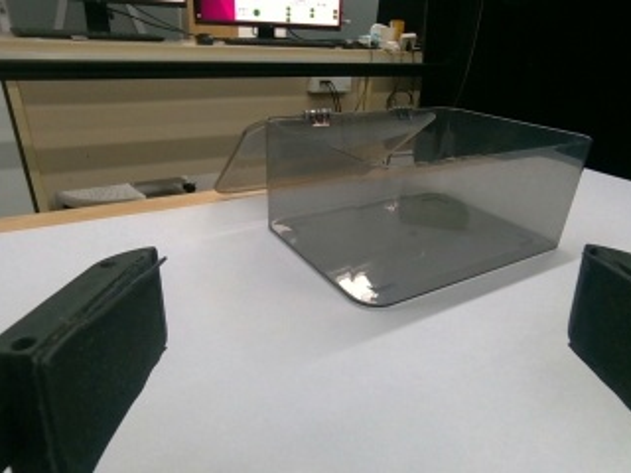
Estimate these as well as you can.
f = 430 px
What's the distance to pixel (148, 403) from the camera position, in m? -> Somewhere near 0.206 m.
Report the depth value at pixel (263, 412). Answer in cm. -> Around 20.3 cm.
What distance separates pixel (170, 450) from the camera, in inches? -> Depth: 7.2 in.
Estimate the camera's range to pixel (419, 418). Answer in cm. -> I'd estimate 20.3 cm.
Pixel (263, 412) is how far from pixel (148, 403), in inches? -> Just about 2.2 in.
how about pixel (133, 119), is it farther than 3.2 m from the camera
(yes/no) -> no
